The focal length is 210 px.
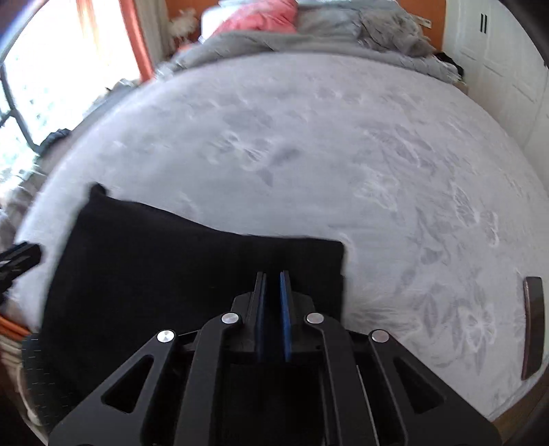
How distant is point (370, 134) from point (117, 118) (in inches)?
28.47

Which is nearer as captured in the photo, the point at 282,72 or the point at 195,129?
the point at 195,129

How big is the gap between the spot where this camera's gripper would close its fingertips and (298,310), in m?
0.041

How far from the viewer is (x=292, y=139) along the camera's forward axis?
295 mm

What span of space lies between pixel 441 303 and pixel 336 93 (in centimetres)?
45.5

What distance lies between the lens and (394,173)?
9.60 inches

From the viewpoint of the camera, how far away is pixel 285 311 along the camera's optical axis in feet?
0.284

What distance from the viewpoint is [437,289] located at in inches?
6.04

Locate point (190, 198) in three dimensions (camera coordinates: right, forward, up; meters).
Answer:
(-0.100, 0.241, 0.029)

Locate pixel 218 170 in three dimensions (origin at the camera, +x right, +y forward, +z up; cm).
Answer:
(-7.3, 26.7, 6.9)

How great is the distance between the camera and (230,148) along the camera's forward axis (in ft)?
0.966

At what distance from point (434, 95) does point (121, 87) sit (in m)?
2.109

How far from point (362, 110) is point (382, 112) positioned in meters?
0.047

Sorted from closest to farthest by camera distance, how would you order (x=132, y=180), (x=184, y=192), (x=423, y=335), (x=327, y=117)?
(x=423, y=335) < (x=184, y=192) < (x=132, y=180) < (x=327, y=117)

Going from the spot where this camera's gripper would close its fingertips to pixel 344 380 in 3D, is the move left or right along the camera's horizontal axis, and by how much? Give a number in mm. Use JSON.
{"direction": "right", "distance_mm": 20}

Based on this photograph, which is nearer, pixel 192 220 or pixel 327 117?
pixel 192 220

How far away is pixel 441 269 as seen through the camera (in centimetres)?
16.4

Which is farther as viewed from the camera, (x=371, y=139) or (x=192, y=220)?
(x=371, y=139)

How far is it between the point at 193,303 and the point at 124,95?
79.51 inches

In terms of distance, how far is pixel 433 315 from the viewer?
14.0 centimetres

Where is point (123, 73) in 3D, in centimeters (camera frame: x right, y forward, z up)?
(-135.6, 116.6, 135.0)

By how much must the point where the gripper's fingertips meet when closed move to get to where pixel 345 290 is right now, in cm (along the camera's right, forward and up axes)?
(6.0, 3.8, -2.2)

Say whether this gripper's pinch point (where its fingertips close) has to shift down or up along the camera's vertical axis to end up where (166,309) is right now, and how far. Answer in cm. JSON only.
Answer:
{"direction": "down", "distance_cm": 3.2}

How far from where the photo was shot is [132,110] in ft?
1.619

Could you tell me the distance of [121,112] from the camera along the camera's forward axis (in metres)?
0.516

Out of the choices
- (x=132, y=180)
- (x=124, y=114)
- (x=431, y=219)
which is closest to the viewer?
(x=431, y=219)

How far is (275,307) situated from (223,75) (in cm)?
70.6
